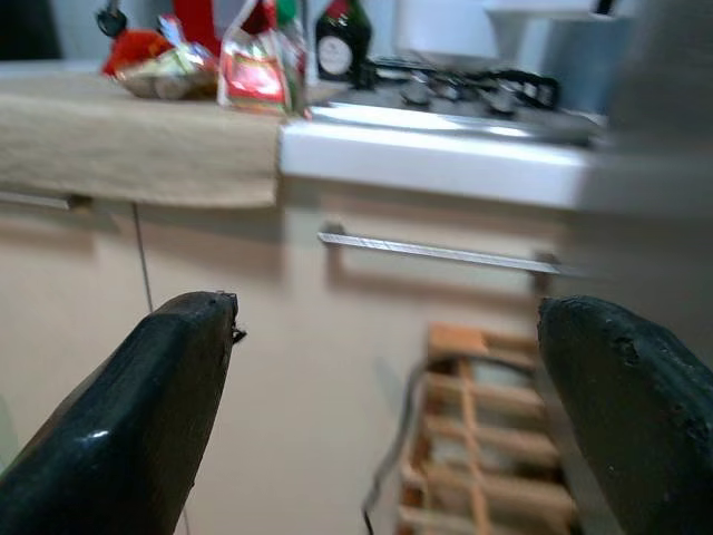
How far does the surface at x=371, y=236 lie from the point of view of this shot?

395mm

More than 660mm between the camera and the surface at x=39, y=105? True or false?

false

What depth would a depth sensor at the camera report for the surface at x=260, y=39?

389mm

dist the surface at x=193, y=470 to the surface at x=595, y=185?

333mm

Figure out whether the surface at x=382, y=128 or the surface at x=193, y=470 is nearer the camera.

the surface at x=193, y=470

Depth reading at the surface at x=595, y=185?

326mm

Where along the depth axis is the surface at x=492, y=231, counting from the camera?

372mm

